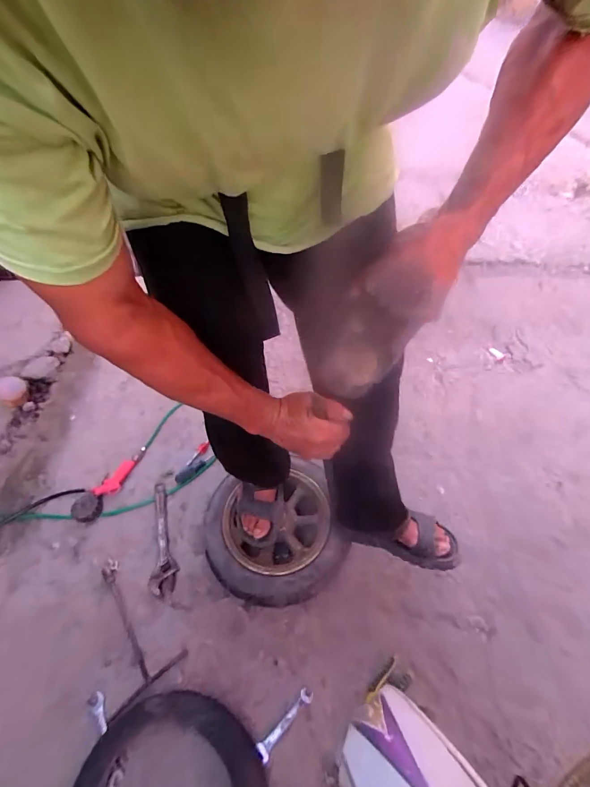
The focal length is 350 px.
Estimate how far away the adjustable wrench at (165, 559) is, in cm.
95.1
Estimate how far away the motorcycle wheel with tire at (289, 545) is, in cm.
92.7
